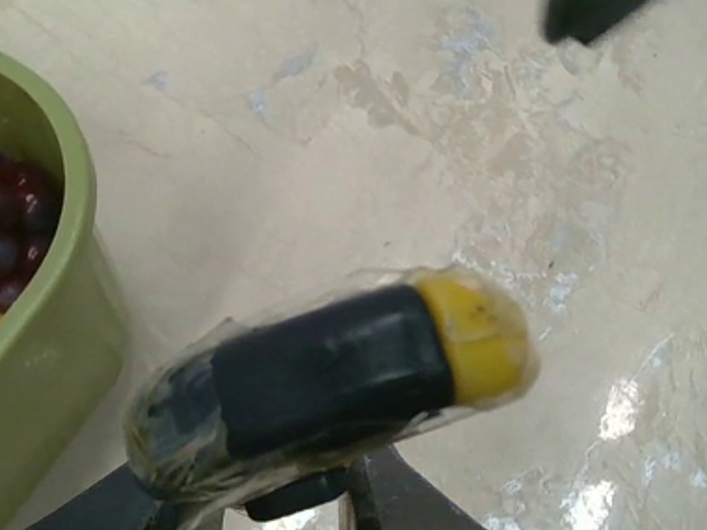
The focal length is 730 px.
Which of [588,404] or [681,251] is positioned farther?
[681,251]

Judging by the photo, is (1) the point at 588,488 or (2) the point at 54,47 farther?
(2) the point at 54,47

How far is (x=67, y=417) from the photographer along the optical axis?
13.82 inches

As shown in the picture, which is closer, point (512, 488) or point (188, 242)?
point (512, 488)

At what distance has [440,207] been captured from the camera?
458 millimetres

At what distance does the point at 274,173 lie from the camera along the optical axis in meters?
0.463

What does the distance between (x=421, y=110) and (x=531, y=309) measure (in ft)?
0.502

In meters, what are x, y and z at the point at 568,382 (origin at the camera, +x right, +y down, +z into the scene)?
(0.122, 0.067, 0.415)

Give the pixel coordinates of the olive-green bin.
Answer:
(71, 307)

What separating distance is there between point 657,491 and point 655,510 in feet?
0.033

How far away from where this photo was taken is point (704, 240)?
458 mm

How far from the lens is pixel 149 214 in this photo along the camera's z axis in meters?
0.447

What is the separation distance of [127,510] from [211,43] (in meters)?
0.463

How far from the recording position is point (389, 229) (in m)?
0.450

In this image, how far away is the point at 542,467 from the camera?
39.4 cm

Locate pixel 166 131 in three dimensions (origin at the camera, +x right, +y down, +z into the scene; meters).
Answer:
(-0.123, -0.087, 0.473)

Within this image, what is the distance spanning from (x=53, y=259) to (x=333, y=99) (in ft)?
0.912

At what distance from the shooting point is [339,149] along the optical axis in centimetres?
47.3
